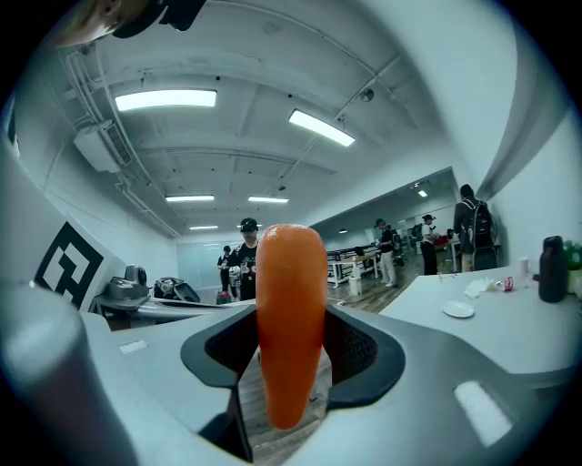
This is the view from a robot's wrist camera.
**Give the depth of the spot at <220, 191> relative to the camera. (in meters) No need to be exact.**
Roughly 3.95 meters from the viewpoint.

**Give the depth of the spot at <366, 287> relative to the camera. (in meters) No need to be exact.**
Roughly 2.93 meters from the viewpoint.

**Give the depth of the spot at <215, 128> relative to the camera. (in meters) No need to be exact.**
Roughly 1.81 meters from the viewpoint.

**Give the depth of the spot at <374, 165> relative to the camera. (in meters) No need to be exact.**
Roughly 2.63 meters from the viewpoint.

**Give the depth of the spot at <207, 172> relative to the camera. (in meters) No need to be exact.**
Roughly 2.98 meters from the viewpoint.

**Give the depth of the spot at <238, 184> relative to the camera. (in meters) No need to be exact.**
Roughly 3.81 meters from the viewpoint.

